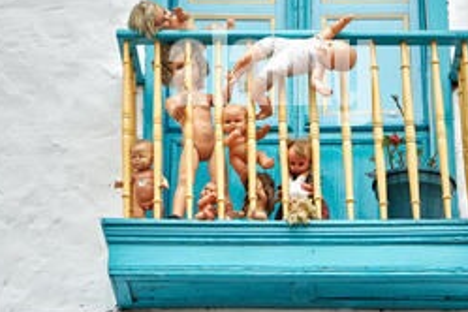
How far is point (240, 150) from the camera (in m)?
6.617
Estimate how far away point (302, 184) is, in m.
6.566
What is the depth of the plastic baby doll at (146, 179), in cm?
646.5
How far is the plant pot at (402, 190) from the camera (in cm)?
653.5
